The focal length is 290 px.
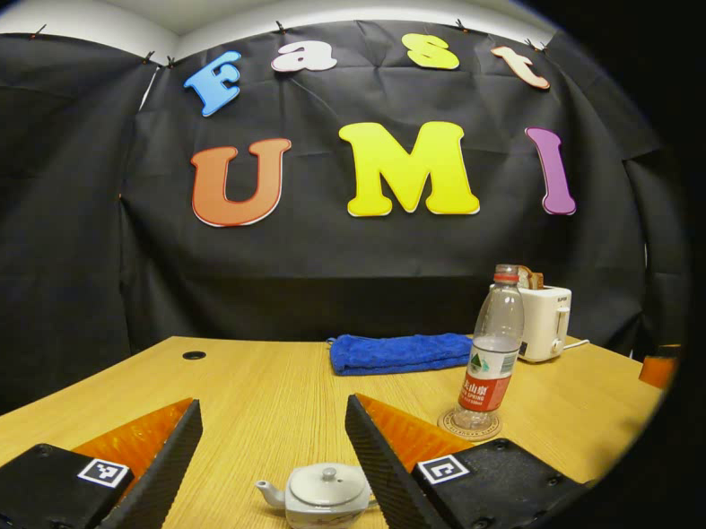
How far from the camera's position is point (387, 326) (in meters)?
0.681

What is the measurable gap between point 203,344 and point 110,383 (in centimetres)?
29.2

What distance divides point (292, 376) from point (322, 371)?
0.056m

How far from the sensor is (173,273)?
0.688 m

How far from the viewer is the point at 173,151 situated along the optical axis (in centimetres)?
72.3

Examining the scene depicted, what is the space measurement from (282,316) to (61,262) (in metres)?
0.645

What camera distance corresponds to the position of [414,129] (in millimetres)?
707

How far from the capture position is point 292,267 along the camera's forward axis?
684 mm

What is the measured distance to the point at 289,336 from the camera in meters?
0.681

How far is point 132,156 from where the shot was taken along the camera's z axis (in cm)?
69.3

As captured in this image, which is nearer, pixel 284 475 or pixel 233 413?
pixel 284 475

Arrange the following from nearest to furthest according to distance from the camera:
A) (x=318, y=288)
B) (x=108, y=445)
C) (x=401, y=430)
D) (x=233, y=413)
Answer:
(x=108, y=445), (x=401, y=430), (x=233, y=413), (x=318, y=288)

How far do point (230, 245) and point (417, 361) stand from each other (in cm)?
54.8

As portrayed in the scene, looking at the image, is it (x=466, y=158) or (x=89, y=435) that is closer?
(x=89, y=435)

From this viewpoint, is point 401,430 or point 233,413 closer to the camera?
point 401,430

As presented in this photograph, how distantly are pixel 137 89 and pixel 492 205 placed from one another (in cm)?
131.6

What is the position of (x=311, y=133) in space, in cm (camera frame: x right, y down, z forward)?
(-9.1, -41.9, 72.3)

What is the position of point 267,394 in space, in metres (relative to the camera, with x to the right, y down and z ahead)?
(-0.118, 0.221, 0.374)

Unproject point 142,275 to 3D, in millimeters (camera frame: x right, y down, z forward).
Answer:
(-622, 29, 686)

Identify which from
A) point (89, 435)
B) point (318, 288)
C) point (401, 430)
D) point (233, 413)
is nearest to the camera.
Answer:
point (401, 430)

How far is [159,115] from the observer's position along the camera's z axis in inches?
28.55

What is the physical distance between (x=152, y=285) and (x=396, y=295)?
0.691 m

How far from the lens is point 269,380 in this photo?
42.5cm
